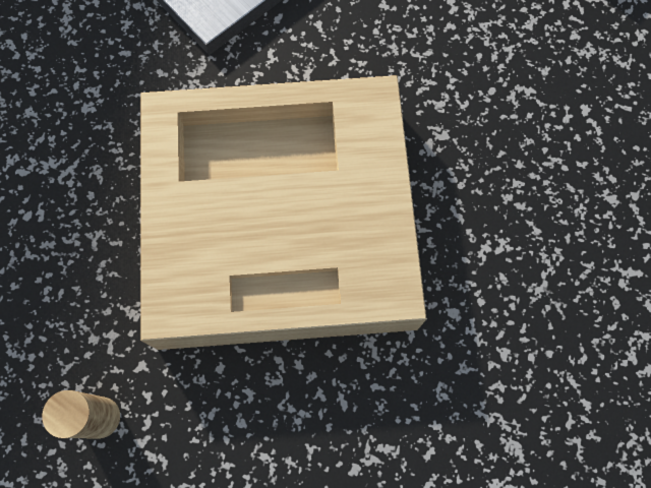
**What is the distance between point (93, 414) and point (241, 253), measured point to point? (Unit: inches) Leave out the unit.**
3.7

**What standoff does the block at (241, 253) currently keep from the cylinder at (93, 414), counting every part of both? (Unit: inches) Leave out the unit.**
1.2

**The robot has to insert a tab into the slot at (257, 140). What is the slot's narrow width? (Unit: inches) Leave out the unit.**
1.4

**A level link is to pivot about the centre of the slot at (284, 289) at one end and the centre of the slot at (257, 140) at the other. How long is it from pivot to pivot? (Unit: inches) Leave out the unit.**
3.0

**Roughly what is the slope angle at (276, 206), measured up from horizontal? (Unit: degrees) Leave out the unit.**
0

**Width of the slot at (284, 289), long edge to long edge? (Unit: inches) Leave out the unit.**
0.7

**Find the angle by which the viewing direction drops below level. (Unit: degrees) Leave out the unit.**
74

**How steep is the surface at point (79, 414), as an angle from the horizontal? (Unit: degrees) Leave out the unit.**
0

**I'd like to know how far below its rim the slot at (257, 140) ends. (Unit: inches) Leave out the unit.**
0.6

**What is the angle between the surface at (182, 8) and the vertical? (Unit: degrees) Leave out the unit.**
89

